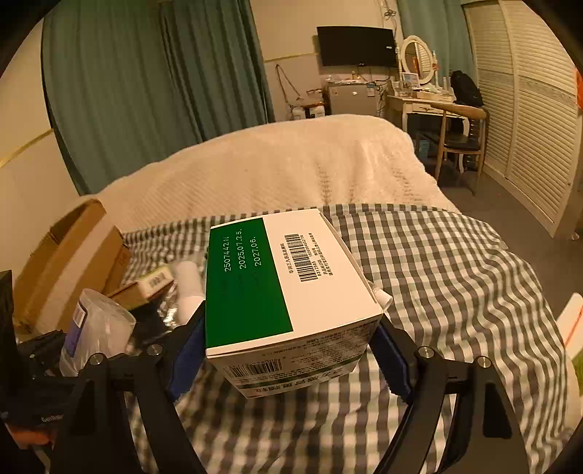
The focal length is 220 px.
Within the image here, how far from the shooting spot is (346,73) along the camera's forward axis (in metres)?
1.454

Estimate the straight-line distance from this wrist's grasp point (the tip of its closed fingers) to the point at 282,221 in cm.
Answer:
5.0

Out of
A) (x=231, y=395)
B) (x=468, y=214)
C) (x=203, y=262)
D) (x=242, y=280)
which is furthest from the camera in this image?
(x=468, y=214)

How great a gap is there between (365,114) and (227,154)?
4.777 ft

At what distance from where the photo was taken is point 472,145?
1.095 meters

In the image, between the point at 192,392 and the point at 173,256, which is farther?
the point at 173,256

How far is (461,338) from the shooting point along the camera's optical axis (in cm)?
14.2

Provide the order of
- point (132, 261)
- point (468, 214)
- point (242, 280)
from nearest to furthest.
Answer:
point (242, 280), point (132, 261), point (468, 214)

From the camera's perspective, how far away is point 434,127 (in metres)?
1.374

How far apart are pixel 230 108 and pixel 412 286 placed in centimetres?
215.0

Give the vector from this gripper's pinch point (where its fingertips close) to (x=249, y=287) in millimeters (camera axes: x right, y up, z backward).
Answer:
(-20, 17, 30)

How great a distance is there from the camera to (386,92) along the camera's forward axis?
1492mm

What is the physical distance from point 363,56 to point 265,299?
6.834ft

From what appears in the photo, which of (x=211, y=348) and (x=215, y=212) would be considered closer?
(x=211, y=348)

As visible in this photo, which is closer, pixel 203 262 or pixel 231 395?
pixel 231 395

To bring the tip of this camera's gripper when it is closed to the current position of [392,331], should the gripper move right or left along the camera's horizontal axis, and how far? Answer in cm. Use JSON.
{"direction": "right", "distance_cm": 4.2}

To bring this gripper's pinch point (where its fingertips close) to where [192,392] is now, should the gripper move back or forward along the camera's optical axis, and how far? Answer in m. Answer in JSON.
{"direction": "forward", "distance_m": 0.027}

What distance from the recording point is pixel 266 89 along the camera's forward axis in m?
1.624

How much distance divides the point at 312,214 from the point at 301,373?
9.3 cm

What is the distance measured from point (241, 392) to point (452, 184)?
6.333 feet

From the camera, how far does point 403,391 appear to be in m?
0.061

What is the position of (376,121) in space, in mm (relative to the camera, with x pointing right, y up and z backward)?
(219, 316, -492)

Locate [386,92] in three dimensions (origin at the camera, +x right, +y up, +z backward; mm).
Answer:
(816, 1302, -1489)

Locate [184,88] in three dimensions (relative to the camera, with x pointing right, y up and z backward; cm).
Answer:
(-100.8, 144.6, -155.8)

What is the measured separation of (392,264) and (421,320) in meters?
0.071

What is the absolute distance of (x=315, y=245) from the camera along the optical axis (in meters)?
0.117

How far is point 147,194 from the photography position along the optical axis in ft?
1.410
